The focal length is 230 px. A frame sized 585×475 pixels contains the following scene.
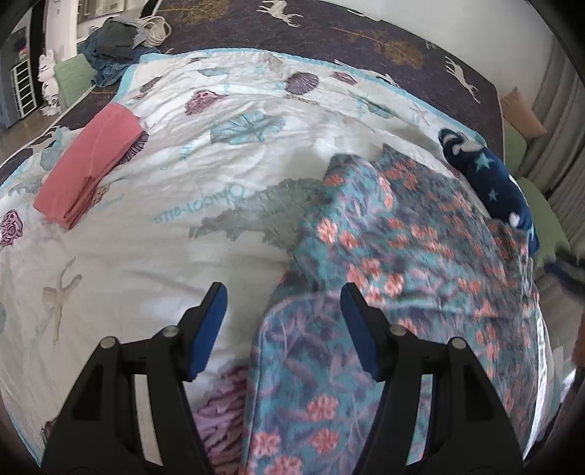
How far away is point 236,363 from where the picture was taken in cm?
11.3

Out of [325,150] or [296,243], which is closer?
[296,243]

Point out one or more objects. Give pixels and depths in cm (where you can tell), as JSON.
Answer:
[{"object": "white sea-creature blanket", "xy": [154, 256], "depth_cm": 15.4}, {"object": "folded pink cloth", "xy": [88, 168]}, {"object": "teal floral garment", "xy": [402, 263], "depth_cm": 17.4}, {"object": "navy star-patterned soft toy", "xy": [501, 186]}]

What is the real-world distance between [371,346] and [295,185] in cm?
17.8

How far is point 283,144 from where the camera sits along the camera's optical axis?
26.5 centimetres

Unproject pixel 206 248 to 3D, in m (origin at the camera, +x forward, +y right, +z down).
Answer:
(0.161, -0.057, 0.013)

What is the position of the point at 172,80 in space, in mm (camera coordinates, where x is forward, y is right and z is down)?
(477, -312, -427)

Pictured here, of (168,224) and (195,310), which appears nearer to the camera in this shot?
(195,310)

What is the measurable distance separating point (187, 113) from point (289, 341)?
0.442 m

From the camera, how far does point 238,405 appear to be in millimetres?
97

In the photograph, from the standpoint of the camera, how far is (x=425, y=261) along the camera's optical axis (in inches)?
7.15

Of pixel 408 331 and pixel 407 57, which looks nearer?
pixel 408 331

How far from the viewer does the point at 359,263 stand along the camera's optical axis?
0.165m

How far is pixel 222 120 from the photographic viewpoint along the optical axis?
1.050 feet

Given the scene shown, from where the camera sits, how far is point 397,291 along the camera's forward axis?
0.155 m

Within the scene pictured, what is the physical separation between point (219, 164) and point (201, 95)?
0.307 metres

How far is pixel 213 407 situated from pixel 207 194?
17.6cm

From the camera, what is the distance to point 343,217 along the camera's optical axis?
188mm
